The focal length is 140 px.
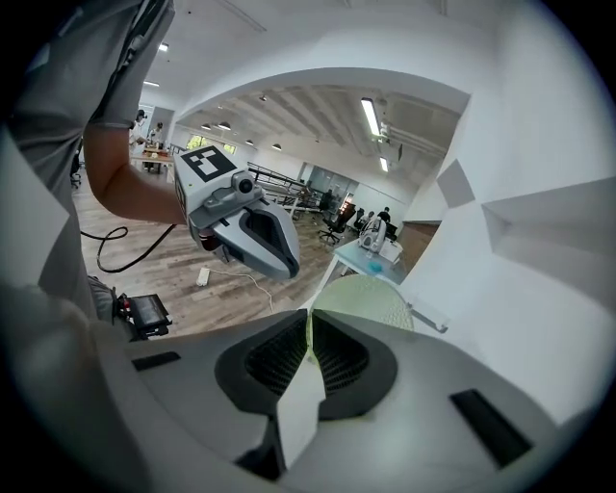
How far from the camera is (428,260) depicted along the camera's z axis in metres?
0.801

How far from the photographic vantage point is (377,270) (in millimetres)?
1419

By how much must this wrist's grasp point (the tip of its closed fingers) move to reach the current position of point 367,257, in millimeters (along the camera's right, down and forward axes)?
(656, 107, 1537)

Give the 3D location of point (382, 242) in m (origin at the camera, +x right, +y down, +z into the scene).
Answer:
(0.915, -0.023, 1.779)

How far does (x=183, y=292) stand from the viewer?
44.48 inches

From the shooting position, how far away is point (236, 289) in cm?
149.0

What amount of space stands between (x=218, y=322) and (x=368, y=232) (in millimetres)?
1910

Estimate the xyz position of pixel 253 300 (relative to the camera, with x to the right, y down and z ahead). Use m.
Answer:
(-0.634, 0.621, 1.465)

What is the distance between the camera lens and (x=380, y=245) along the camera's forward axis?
177.8 cm

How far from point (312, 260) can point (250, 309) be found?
1.616m

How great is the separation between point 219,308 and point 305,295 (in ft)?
3.443

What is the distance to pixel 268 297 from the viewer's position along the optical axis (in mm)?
1599

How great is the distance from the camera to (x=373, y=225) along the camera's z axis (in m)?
1.791

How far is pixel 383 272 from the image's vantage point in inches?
56.15

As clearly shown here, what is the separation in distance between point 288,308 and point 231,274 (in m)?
0.804

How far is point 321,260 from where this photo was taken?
9.713 ft

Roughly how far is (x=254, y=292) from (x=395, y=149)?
428.9cm

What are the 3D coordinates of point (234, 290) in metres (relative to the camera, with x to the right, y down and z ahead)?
(-0.861, 0.516, 1.467)

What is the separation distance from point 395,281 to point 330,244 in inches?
103.41
